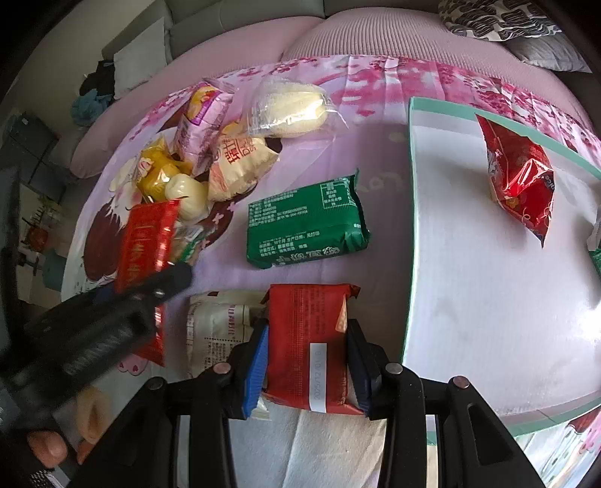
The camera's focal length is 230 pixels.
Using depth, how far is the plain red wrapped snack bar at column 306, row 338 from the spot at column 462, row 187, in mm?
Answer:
149
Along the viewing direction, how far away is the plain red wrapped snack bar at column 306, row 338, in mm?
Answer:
108
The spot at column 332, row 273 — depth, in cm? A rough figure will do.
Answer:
14
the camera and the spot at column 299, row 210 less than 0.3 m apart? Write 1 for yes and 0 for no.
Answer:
1
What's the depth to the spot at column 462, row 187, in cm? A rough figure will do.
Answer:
13
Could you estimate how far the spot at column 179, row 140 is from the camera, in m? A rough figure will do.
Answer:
0.19
